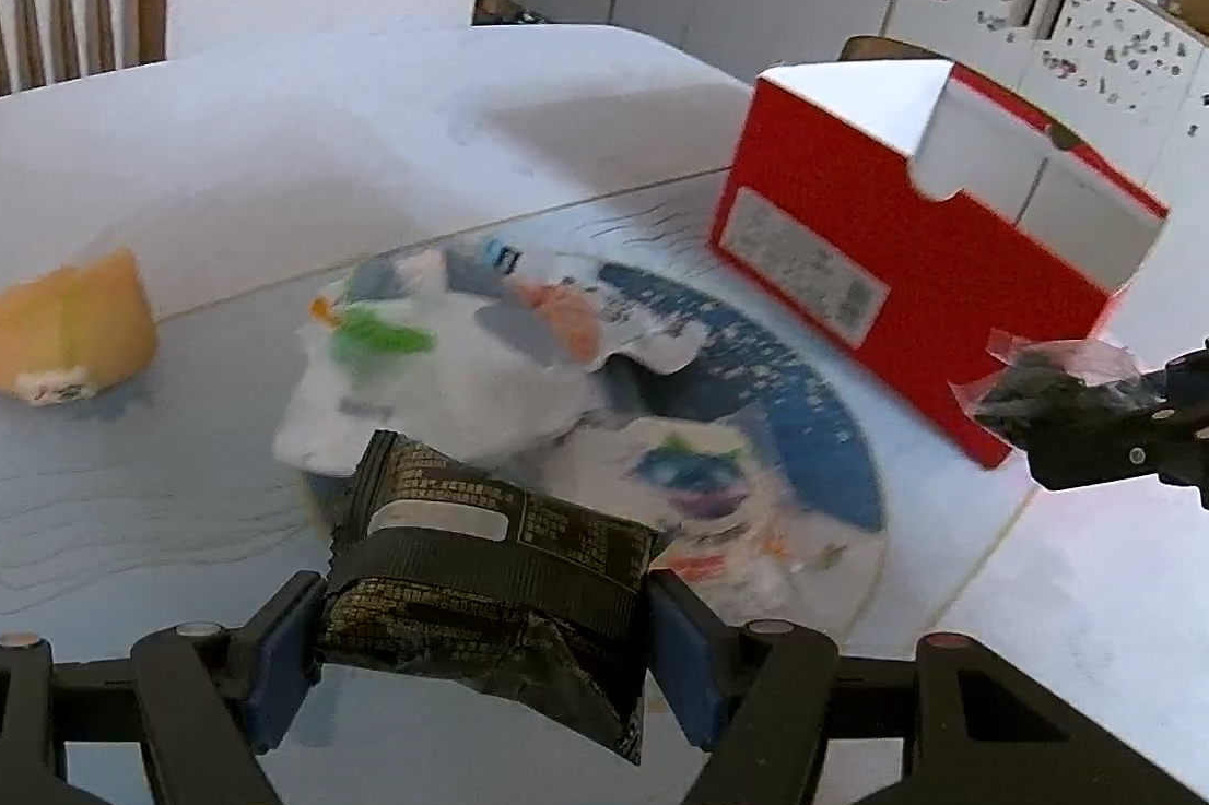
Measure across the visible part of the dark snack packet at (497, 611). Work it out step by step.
Actual size ≈ 3.3 cm
Edge pixels: (472, 690), (535, 494)
Size in the image = √((535 − 472)² + (690 − 494)²) = 206 px
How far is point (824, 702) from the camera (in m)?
0.077
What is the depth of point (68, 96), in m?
0.490
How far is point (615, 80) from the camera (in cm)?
62.7
